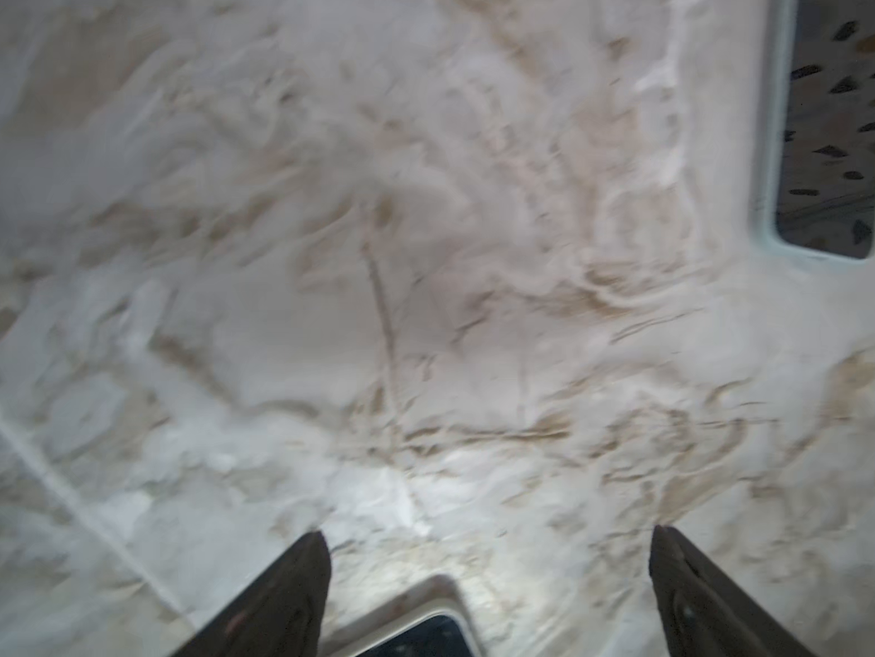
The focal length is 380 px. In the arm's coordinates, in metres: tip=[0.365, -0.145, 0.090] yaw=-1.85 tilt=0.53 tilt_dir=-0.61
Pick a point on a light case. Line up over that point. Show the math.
Light case: pixel (830, 122)
Going straight down, the gripper lands at: (454, 464)
Error right in the image ≈ 0.202 m
Error up in the image ≈ 0.164 m
Image right, in the arm's axes = (cos(yaw), sin(yaw)) = (cos(-1.85), sin(-1.85)) = (-0.276, -0.961)
Image up, in the arm's axes = (-sin(yaw), cos(yaw)) = (0.961, -0.276)
Move = error right · image right + error up · image up = 0.202 · (-0.276, -0.961) + 0.164 · (0.961, -0.276) = (0.102, -0.239) m
Goal = tip + move = (0.365, -0.145) + (0.102, -0.239) = (0.467, -0.384) m
Distance to move = √(0.102² + (-0.239)²) = 0.260 m
Lined up to begin with (within 0.02 m)? 0.260 ≥ 0.02, so no
